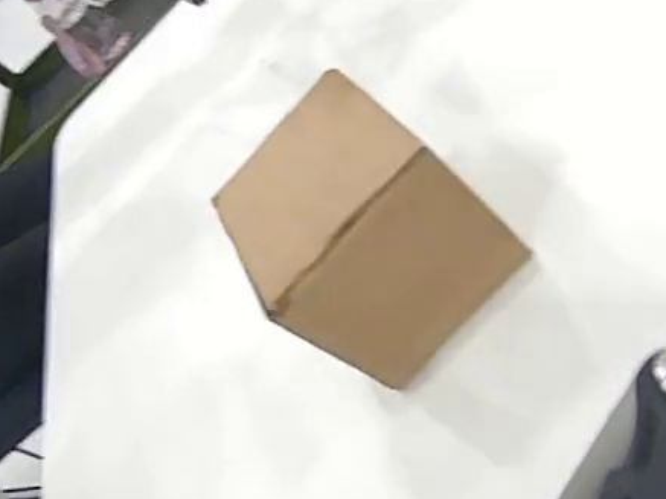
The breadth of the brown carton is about 111 mm.
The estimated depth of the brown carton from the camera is 265 mm.
